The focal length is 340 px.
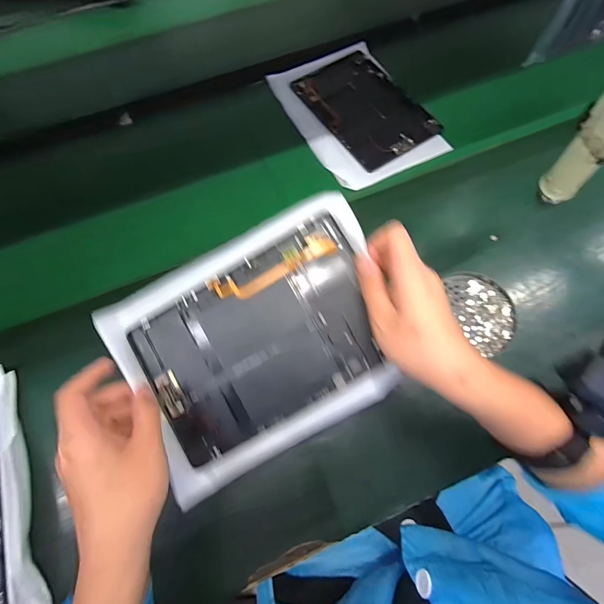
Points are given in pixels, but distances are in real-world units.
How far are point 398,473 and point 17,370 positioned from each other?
0.49 meters

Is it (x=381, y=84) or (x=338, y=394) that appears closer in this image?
(x=338, y=394)

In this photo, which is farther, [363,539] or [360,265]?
[363,539]

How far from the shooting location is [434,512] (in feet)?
1.50

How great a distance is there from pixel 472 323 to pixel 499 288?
6.1 cm

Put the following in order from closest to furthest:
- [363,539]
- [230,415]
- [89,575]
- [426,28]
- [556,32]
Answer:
[89,575]
[230,415]
[556,32]
[363,539]
[426,28]

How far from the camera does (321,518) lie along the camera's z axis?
15.11 inches

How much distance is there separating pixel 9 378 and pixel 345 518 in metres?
0.44

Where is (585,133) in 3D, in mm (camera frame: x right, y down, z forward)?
(261, -155, 312)

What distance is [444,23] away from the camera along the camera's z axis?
0.64 metres

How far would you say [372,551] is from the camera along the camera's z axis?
17.93 inches

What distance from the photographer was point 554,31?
1.201ft

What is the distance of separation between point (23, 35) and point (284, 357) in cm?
87.7

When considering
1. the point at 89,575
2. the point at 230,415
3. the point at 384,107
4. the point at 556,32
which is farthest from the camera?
the point at 384,107

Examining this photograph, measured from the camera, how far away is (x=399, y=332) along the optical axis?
0.887 feet

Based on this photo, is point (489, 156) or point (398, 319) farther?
point (489, 156)

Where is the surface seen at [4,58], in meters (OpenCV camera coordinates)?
(-0.602, -0.493, 0.687)

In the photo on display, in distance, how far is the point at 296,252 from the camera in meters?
0.33

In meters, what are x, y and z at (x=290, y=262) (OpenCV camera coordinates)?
(-0.011, -0.038, 0.331)

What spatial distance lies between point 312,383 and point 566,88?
0.58m

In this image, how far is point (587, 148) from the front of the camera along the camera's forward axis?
315 mm

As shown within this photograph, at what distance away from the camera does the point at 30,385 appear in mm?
431

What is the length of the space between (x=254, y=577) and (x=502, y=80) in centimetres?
80.2
